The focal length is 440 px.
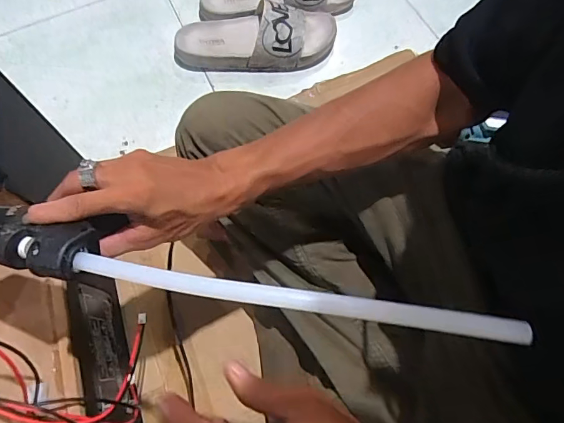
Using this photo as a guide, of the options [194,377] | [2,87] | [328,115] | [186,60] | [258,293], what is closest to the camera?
[258,293]

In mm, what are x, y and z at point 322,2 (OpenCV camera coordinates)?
(74, -380, 770)

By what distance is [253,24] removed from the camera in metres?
0.741

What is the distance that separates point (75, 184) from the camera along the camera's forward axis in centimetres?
32.5

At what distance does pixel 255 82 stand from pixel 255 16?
0.119 m

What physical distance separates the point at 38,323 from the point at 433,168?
0.435 metres

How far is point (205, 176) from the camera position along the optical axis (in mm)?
363

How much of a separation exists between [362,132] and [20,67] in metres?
0.699

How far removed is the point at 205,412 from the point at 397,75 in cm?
46.0

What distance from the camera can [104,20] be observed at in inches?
31.31

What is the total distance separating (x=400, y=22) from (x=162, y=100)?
46.3 centimetres

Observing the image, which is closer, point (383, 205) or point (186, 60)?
point (383, 205)

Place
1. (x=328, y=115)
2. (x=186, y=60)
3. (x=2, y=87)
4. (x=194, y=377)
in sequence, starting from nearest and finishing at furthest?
(x=328, y=115), (x=2, y=87), (x=194, y=377), (x=186, y=60)

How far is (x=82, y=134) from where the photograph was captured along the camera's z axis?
2.375 ft

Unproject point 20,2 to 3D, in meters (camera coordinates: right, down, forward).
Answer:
(-0.533, -0.425, 0.825)

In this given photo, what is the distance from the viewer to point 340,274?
0.518 meters

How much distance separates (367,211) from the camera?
474 millimetres

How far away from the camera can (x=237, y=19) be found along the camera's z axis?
0.755 meters

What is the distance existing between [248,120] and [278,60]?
0.992ft

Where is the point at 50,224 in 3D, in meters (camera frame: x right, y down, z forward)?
(-0.161, 0.009, 0.299)

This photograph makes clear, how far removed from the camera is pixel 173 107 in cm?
73.4

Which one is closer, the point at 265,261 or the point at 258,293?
the point at 258,293

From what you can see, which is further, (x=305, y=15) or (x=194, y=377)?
(x=305, y=15)
